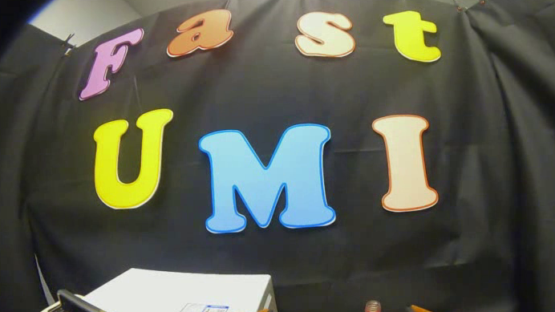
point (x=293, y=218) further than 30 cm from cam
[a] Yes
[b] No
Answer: a
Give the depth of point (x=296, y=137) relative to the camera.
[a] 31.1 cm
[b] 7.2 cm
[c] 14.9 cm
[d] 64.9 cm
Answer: d
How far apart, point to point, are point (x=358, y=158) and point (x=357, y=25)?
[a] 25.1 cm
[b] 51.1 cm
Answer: b
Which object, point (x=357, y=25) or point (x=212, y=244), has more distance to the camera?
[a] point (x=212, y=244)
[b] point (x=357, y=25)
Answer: b
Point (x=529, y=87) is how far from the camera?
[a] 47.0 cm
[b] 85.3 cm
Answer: a
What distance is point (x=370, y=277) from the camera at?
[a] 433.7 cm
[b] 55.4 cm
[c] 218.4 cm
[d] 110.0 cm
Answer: b
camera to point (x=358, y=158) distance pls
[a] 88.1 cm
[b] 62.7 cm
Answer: b
